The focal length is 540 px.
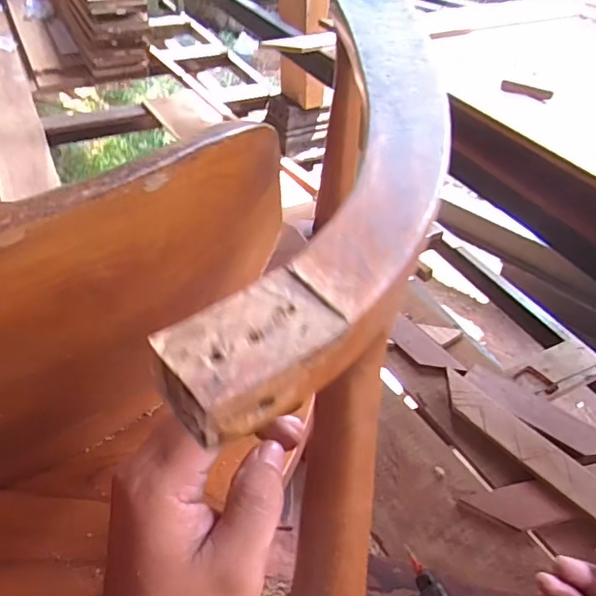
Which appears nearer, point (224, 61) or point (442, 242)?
point (442, 242)

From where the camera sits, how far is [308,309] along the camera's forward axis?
0.174 meters

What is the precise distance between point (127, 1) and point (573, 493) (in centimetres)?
184.6

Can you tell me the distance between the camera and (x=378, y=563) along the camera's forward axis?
0.702 meters

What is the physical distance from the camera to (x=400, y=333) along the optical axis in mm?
1020

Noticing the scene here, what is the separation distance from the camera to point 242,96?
1.887 meters

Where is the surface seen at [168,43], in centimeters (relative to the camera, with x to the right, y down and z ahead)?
(-60.4, -119.1, 252.6)

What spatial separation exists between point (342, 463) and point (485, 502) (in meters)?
0.645

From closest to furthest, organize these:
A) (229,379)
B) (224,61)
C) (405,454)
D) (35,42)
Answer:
1. (229,379)
2. (405,454)
3. (35,42)
4. (224,61)

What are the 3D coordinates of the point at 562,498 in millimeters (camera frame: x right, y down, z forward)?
(378, 287, 773)

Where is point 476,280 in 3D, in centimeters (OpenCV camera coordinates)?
(43.7, -4.3, 132.7)

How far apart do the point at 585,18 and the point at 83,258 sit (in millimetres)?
1044

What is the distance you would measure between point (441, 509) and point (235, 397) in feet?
2.364

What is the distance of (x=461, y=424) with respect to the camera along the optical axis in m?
0.873

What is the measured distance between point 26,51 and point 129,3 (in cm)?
46.3

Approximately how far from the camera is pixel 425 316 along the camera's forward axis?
107.5cm

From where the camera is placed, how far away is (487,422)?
33.74 inches

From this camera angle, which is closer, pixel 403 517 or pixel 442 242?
pixel 403 517

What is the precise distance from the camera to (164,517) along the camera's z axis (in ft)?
0.711

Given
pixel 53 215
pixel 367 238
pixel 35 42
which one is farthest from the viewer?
pixel 35 42

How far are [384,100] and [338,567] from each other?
9.35 inches

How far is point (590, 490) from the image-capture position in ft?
2.562
